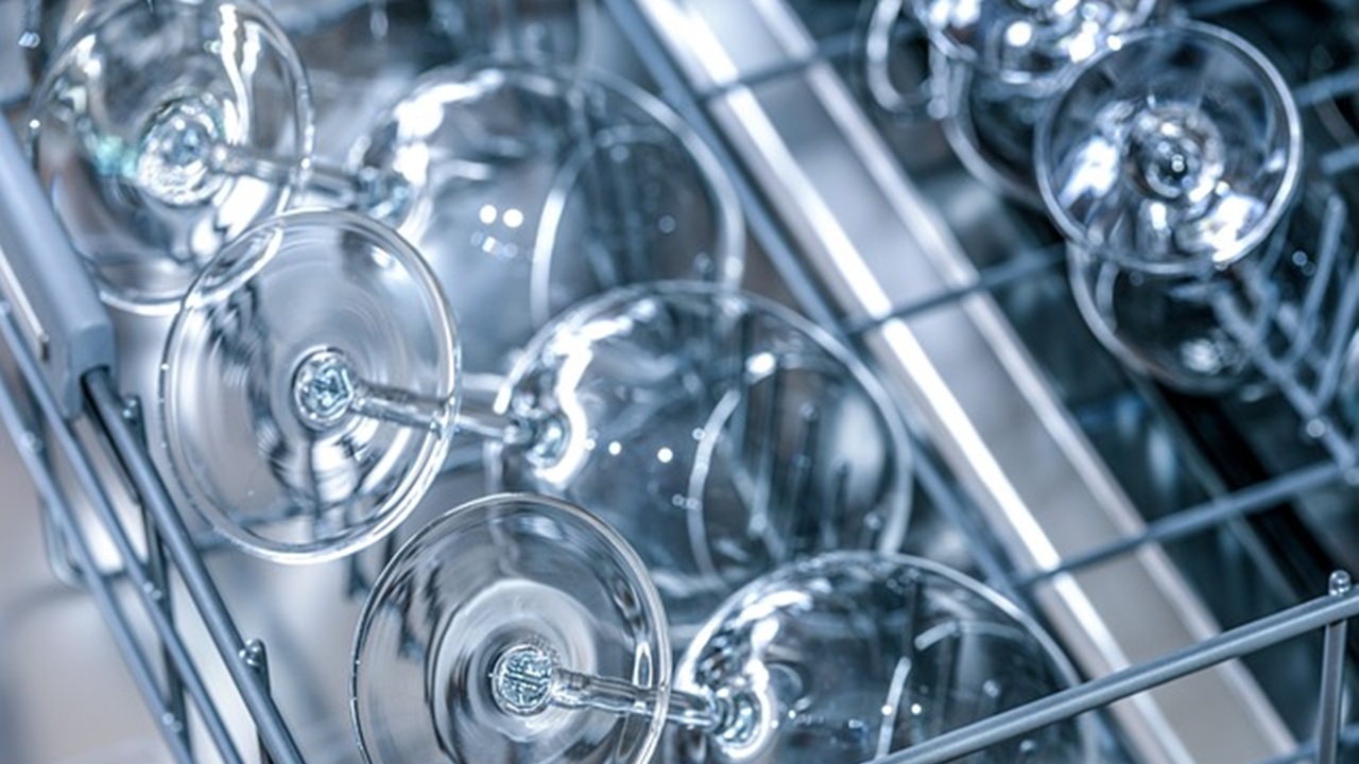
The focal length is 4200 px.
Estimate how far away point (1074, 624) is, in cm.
102.1
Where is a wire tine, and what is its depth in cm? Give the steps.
Pixel: (1203, 518)
Edge pixels: (1020, 584), (1342, 469)
Apparent size = √((1342 − 1020)² + (584 − 469)²) = 342 px
Real size ≈ 8.3 cm
Depth = focal length × real size / apparent size = 4200 × 8.3 / 342 = 101.9 cm
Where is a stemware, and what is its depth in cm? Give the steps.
Pixel: (557, 424)
Edge pixels: (166, 364), (906, 463)
Apparent size = √((906 − 166)² + (463 − 364)²) = 747 px
Real size ≈ 17.0 cm
Depth = focal length × real size / apparent size = 4200 × 17.0 / 747 = 95.6 cm
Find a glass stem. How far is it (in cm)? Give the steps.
Pixel: (569, 688)
Edge pixels: (491, 672), (746, 721)
Apparent size = √((746 − 491)² + (721 − 672)²) = 260 px
Real size ≈ 5.2 cm
Depth = focal length × real size / apparent size = 4200 × 5.2 / 260 = 84.0 cm
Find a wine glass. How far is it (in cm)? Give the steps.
Pixel: (704, 438)
Edge pixels: (504, 385), (908, 495)
Apparent size = √((908 − 504)² + (495 − 385)²) = 419 px
Real size ≈ 9.8 cm
Depth = focal length × real size / apparent size = 4200 × 9.8 / 419 = 98.2 cm
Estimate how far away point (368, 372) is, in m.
0.897
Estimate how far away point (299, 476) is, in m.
0.888
